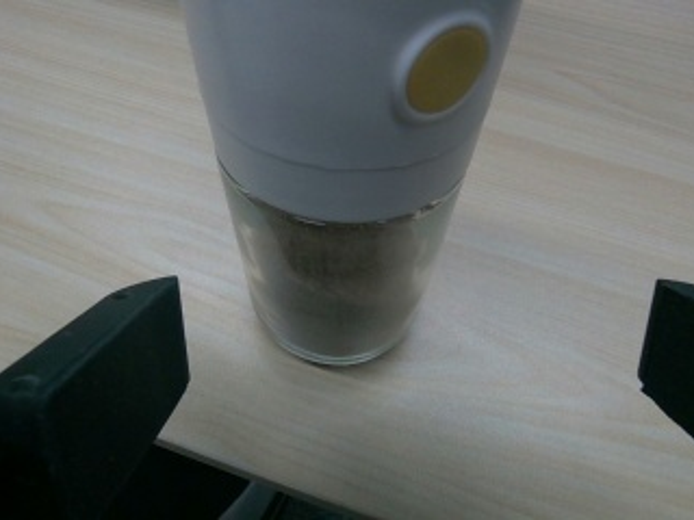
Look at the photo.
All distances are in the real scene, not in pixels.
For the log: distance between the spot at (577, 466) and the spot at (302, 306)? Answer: 3.6 inches
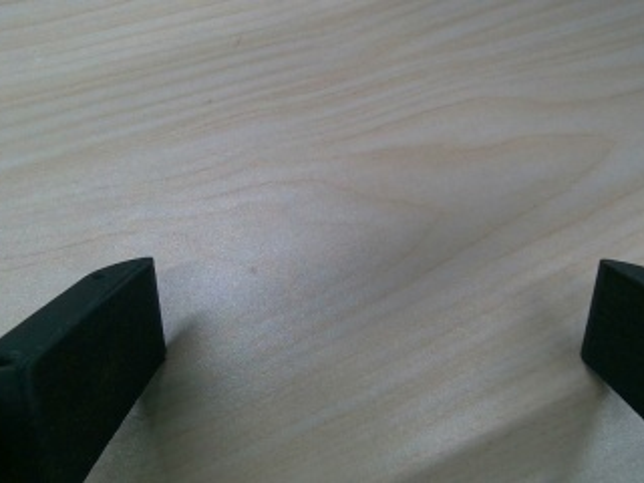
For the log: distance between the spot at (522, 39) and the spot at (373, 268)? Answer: 5.7 inches
